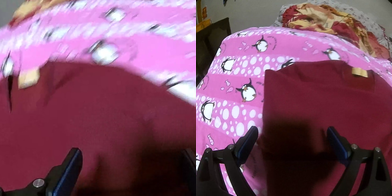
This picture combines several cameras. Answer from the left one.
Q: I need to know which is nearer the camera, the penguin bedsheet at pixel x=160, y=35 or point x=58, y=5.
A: penguin bedsheet at pixel x=160, y=35
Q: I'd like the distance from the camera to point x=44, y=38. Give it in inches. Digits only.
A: 11.0
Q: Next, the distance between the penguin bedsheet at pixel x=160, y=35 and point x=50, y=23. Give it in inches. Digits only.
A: 9.4
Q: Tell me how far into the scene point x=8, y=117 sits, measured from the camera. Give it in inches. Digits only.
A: 9.4
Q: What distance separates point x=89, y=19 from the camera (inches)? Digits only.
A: 12.1
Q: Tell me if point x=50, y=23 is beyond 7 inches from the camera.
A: yes
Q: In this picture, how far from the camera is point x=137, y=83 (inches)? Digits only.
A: 6.6
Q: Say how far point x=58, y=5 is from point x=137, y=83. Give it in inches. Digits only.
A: 14.1
